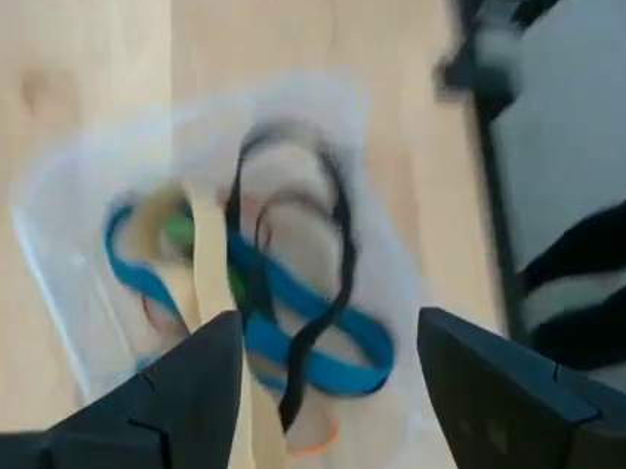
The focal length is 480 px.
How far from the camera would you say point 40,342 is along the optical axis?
0.221m

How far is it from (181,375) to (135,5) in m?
0.269

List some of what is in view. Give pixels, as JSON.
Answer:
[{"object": "tan rubber band", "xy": [209, 286]}]

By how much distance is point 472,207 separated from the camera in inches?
11.94

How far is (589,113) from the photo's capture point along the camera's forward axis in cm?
148.2

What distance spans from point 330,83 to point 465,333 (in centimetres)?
23.5

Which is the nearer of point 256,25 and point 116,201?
point 116,201

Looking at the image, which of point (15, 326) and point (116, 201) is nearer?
point (15, 326)

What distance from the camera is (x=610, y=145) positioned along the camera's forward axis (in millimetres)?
1473

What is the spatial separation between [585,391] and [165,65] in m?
0.264

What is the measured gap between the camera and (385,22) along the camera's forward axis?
0.319 m

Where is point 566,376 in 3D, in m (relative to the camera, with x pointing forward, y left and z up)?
(0.073, -0.038, -0.021)

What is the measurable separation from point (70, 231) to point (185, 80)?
0.107m

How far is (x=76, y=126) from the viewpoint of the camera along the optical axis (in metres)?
0.249

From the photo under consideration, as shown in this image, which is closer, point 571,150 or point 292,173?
point 292,173

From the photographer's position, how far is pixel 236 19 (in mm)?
290

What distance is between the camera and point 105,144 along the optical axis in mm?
251

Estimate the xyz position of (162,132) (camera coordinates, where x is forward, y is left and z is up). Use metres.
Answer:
(0.261, 0.084, 0.056)
